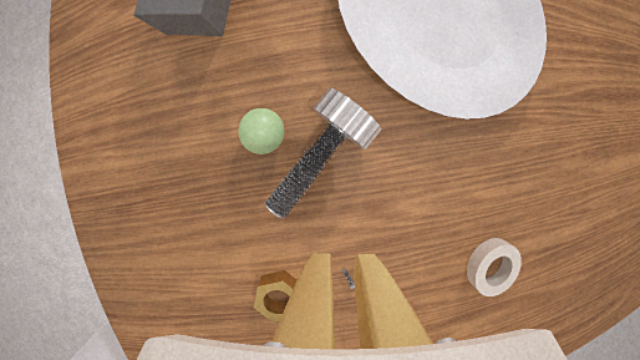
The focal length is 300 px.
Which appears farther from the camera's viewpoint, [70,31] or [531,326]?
[531,326]

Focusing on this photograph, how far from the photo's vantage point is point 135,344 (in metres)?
0.272

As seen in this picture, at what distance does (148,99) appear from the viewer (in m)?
0.228

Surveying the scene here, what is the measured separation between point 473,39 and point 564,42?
129 mm

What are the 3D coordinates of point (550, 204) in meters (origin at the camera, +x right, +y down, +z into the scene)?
(0.245, 0.027, 0.257)

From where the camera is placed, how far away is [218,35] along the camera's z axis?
21.8cm

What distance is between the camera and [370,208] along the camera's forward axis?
0.250 m

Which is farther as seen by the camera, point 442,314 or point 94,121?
point 442,314

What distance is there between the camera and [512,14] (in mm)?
215

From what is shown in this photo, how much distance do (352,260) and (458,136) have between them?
0.142 meters

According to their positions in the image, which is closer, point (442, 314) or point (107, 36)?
point (107, 36)

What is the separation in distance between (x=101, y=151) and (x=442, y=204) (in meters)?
0.317

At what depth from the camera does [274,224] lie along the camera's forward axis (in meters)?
0.250

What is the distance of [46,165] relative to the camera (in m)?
1.139

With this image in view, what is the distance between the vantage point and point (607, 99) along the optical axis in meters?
0.239

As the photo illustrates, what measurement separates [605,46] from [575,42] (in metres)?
0.067

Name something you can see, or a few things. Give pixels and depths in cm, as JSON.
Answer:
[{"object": "ball", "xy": [260, 131], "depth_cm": 20.3}, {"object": "nut", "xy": [269, 284], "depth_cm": 23.8}, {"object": "bolt", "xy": [328, 142], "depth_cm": 21.0}, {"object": "plate", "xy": [446, 28], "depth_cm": 22.2}]

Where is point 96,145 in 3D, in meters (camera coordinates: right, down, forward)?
(-0.212, -0.033, 0.233)
